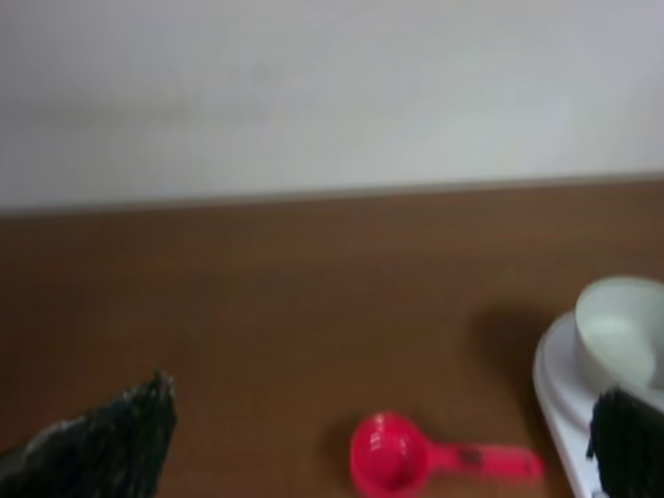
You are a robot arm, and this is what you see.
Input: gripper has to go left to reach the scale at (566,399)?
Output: no
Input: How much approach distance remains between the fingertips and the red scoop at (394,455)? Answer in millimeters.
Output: 170 mm
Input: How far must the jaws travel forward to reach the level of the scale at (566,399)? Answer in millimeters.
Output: 197 mm
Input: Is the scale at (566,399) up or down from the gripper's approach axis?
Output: down
